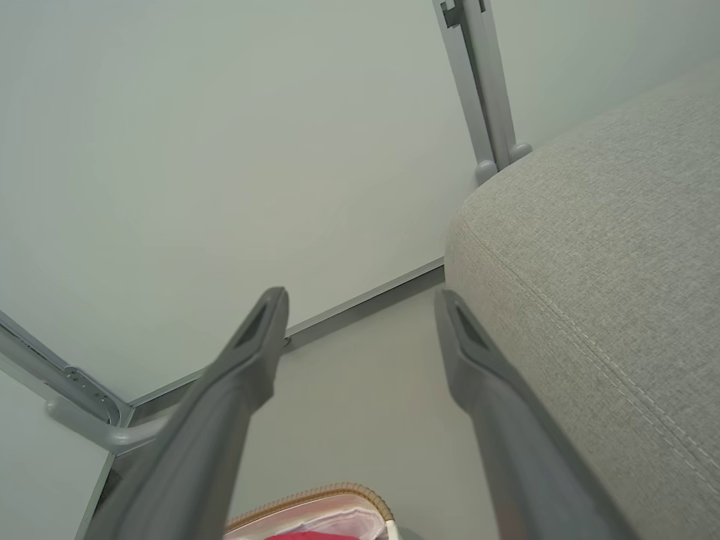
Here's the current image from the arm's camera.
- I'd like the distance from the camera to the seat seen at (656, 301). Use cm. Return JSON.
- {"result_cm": 22.3}
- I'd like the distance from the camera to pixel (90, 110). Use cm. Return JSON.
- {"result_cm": 53.7}
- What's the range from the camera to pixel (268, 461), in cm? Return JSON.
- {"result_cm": 67.3}
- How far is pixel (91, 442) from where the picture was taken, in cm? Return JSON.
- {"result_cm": 71.1}
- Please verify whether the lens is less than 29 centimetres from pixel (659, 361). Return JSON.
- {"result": true}
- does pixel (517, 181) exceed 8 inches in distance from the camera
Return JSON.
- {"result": true}
